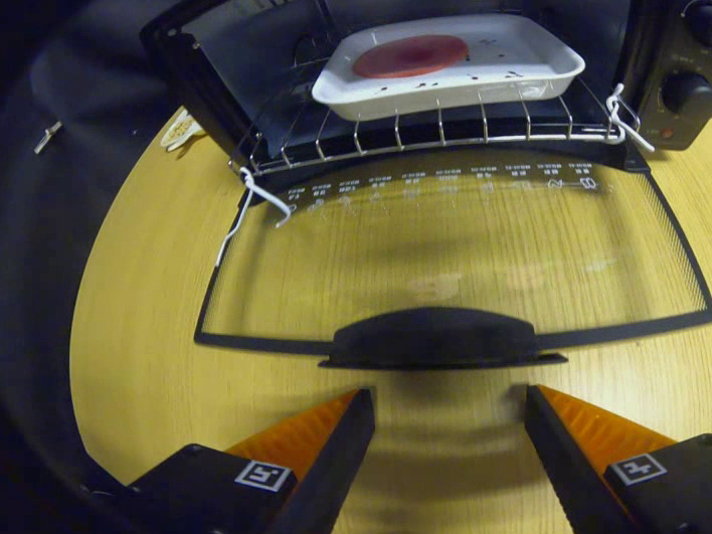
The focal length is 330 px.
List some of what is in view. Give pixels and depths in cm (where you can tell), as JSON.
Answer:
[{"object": "white tray", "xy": [503, 68]}, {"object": "open glass door", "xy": [452, 249]}, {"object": "reddish round food", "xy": [411, 57], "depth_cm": 16.7}]

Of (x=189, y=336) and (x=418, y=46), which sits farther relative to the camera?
(x=189, y=336)

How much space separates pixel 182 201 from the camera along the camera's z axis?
1.015ft

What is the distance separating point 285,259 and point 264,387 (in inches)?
3.66

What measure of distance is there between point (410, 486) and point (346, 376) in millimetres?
75

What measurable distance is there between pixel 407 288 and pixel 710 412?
19.6 cm

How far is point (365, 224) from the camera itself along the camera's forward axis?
20.4 centimetres

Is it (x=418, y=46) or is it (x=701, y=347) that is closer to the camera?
(x=701, y=347)

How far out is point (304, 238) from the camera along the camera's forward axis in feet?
0.71

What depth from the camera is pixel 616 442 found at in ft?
0.22

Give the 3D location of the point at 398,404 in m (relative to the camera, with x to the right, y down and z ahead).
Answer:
(0.017, 0.078, 0.150)

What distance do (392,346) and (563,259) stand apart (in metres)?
0.10

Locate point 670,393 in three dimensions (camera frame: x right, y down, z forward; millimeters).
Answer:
(150, 78, 97)

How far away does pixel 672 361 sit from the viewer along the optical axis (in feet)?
0.34

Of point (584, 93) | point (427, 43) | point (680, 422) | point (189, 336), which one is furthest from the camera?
point (189, 336)

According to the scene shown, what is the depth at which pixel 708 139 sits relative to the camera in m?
0.14

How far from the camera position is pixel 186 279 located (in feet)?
0.82

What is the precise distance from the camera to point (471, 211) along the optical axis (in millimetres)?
183
